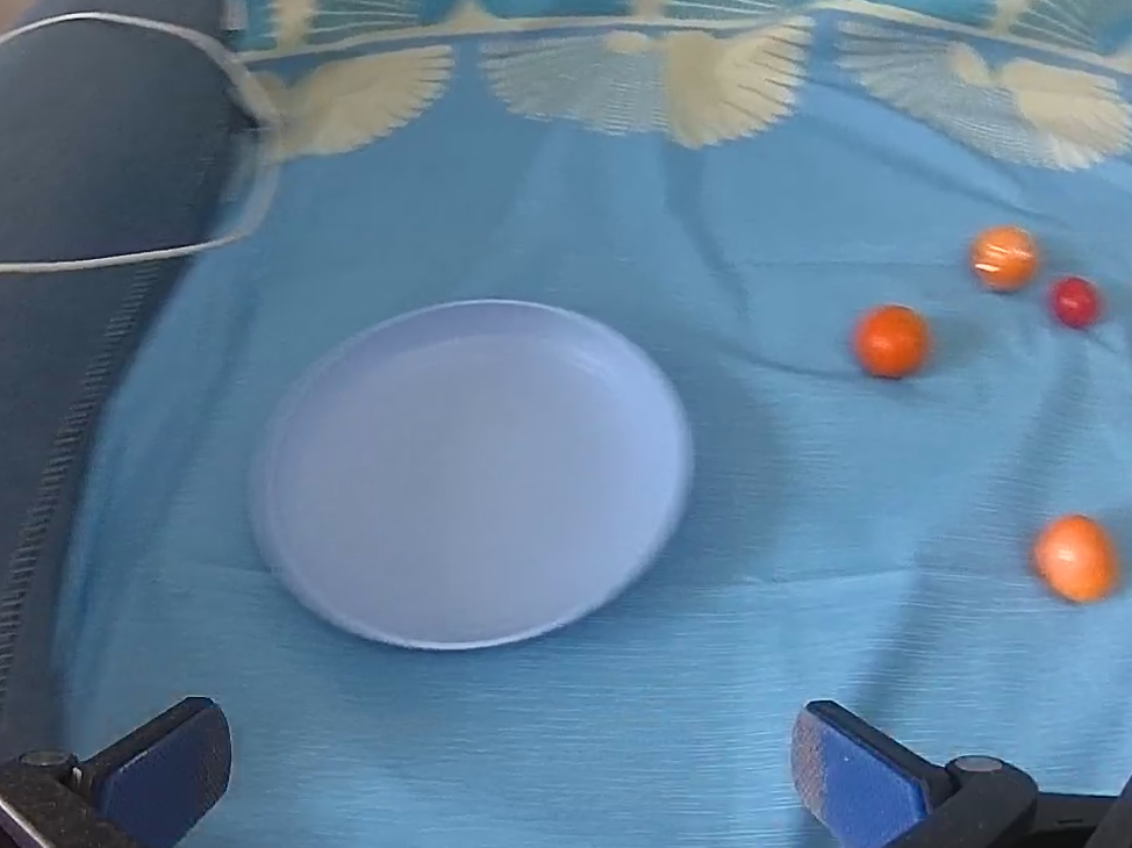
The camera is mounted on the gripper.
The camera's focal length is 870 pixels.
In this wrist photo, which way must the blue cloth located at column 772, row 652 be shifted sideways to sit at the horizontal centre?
left
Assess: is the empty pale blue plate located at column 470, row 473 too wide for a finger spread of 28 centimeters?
no
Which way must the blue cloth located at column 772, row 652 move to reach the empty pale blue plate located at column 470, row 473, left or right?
left
